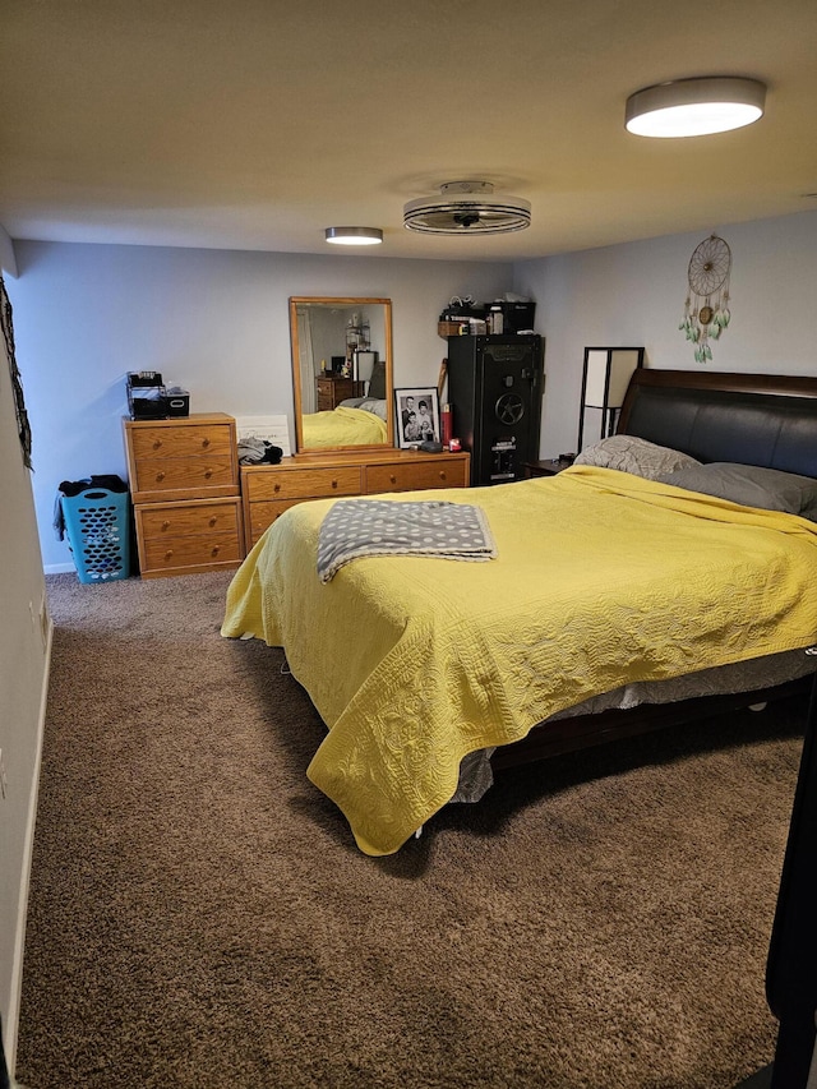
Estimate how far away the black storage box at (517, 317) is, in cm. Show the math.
Edge pixels: (499, 304), (535, 304)
True size ≈ 28.1 cm
Size in pixels = 535 - 499 = 36 px
Focal length ≈ 720 px
Distance = focal length × true size / size in pixels = 720 × 28.1 / 36 = 562.0 cm
